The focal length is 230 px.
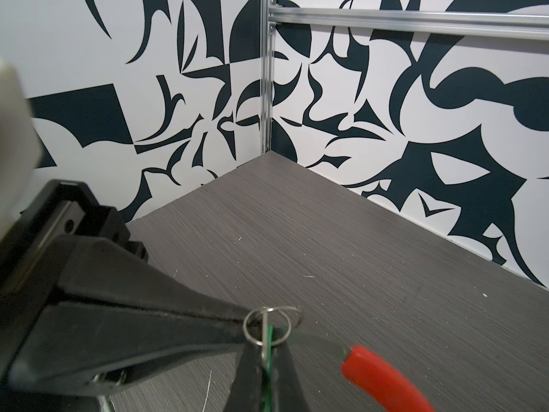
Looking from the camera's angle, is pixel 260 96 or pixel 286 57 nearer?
pixel 286 57

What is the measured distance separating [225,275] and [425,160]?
1.828 feet

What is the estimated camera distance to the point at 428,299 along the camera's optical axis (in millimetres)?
476

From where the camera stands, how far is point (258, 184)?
743 millimetres

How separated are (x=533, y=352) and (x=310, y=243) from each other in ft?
1.38

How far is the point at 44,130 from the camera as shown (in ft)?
1.46

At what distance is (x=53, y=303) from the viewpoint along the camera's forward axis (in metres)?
0.08

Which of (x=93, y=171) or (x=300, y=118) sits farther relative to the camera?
(x=300, y=118)

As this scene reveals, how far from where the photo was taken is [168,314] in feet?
0.29

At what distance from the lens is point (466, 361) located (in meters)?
0.40

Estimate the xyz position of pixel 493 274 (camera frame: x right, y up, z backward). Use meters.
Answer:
(0.490, -0.143, -0.535)

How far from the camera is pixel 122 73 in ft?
1.66

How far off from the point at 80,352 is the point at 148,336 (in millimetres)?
19

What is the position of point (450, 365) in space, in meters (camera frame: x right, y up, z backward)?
(0.291, -0.247, -0.391)

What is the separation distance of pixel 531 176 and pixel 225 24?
0.79 meters

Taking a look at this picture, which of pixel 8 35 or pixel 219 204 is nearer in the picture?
pixel 8 35

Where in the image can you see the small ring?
[263,330]

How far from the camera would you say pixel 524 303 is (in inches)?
19.13
